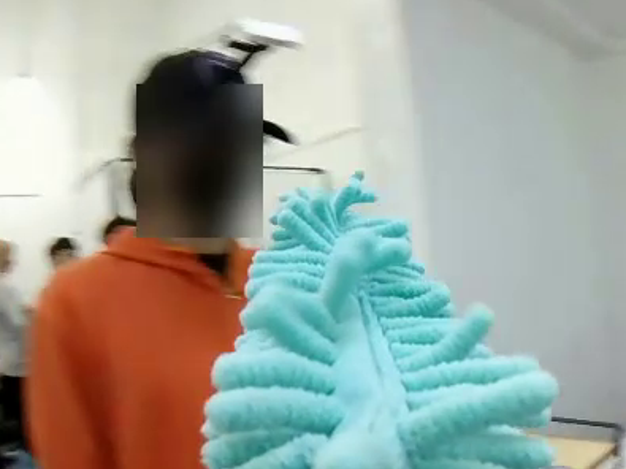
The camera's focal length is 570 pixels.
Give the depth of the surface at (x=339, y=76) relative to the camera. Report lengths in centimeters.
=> ~427.4 centimeters
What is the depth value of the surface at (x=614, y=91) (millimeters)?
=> ~3149 millimeters
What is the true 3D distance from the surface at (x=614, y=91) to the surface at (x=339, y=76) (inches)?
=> ~79.7 inches
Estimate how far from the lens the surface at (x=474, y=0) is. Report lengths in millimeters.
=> ~2446 millimeters
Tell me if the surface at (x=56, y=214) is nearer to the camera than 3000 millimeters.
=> No
